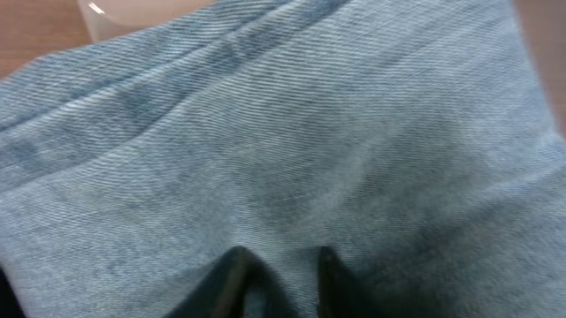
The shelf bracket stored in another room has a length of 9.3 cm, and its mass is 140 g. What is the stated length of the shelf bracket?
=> The stated length of the shelf bracket is 9.3 cm.
If I'm looking through this camera, how far away is point <263, 79>? Reply in plain English.
=> 103 millimeters from the camera.
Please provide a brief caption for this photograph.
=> Close-up of faded fabric
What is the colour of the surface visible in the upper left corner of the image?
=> Brown
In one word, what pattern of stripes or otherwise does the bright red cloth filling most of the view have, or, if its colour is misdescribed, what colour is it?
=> Blue
Estimate the camera's range to point <340, 109>. Reply in plain English.
=> About 108 millimeters.
Range to the denim at <292, 132>? Reply in plain English.
=> Its depth is about 107 millimeters.
